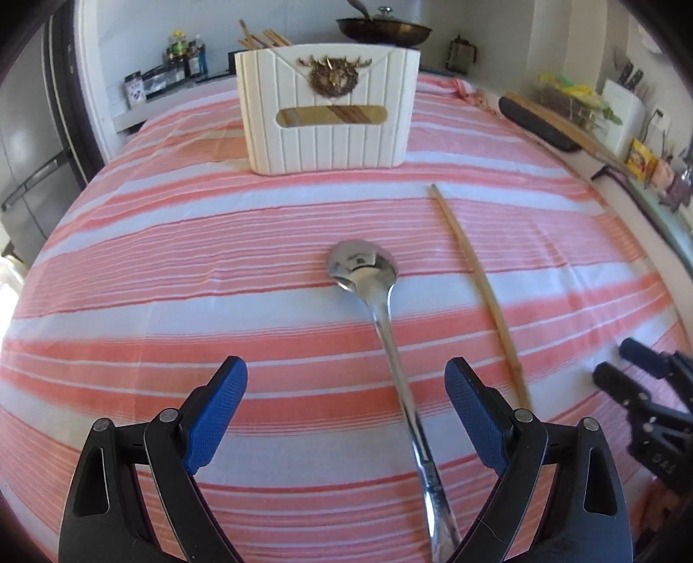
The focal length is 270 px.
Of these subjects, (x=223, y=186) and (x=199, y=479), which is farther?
(x=223, y=186)

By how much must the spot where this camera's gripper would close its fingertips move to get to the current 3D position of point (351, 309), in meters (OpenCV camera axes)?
(0.004, -0.022, 0.015)

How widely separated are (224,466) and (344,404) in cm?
6.4

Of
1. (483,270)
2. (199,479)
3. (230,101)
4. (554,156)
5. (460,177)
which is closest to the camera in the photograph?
(199,479)

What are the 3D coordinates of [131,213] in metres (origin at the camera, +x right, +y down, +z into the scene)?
(-0.217, -0.075, 0.202)

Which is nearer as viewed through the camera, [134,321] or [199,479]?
[199,479]

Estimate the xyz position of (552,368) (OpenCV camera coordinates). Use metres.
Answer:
(0.127, 0.050, 0.121)

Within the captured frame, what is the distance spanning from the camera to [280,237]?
179mm

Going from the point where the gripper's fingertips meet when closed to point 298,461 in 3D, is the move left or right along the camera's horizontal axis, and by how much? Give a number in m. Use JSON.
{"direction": "left", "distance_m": 0.020}

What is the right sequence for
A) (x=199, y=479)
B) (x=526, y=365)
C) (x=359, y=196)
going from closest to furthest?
(x=199, y=479) < (x=526, y=365) < (x=359, y=196)

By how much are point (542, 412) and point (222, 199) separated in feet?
0.92

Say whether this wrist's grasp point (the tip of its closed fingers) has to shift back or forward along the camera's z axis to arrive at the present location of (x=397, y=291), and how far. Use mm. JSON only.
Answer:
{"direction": "forward", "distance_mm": 22}

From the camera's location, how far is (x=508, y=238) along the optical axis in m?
0.19

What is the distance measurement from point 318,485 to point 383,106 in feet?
0.86

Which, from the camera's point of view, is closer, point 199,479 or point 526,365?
point 199,479

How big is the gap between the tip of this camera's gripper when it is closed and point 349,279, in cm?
4.4

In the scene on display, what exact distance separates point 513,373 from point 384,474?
8.7 cm

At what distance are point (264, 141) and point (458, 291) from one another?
199 mm

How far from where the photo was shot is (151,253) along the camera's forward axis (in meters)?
0.17

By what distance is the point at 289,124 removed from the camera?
0.20 metres

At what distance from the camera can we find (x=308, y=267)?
163mm

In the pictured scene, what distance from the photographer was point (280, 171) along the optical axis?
23.0cm

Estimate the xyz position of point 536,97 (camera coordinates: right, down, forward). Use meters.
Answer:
(0.639, -0.626, 0.538)

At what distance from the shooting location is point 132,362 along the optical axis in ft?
0.38

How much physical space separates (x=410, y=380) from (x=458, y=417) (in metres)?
0.03

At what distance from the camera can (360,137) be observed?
8.47 inches

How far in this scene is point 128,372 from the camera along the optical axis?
11.3 cm
